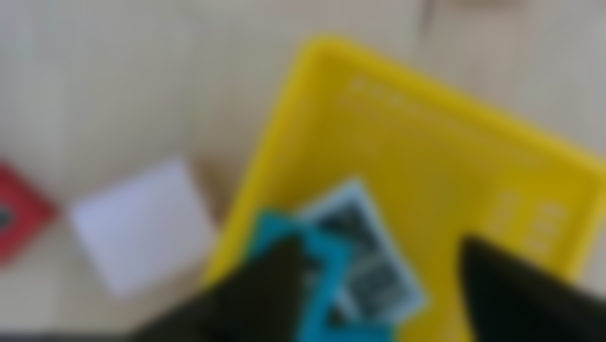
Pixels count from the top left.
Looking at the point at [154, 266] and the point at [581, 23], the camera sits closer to the point at [154, 266].
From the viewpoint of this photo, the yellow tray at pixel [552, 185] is 15.5 centimetres away.
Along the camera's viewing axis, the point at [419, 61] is 18.7 centimetres out.
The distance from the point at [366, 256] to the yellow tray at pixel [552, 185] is 7.6 centimetres.
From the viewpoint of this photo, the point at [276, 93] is 18.5 centimetres away.
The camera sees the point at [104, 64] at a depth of 18.0 centimetres.
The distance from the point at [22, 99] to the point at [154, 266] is 8.6 centimetres.
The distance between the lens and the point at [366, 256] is 17.4 centimetres.
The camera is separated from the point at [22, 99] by 17.9 centimetres.
